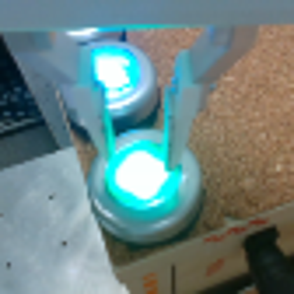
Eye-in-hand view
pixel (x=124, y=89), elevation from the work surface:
4.1 centimeters
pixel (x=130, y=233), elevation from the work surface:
2.5 centimeters
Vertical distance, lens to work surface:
22.7 centimeters
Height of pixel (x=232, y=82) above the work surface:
0.0 centimeters
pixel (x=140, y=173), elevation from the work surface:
4.0 centimeters
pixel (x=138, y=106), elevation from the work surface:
3.2 centimeters
